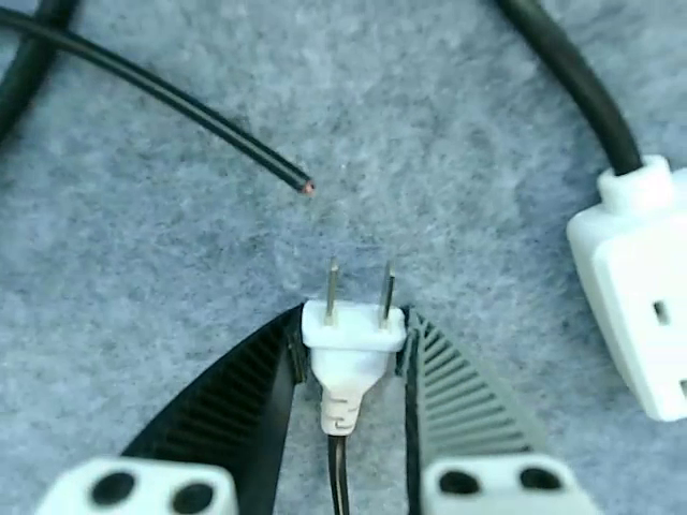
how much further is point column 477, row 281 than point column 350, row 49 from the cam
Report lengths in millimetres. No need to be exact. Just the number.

24

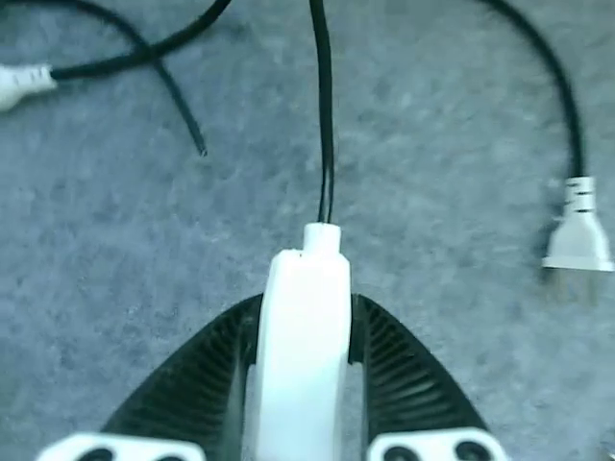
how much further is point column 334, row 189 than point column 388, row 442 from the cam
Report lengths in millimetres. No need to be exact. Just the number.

119

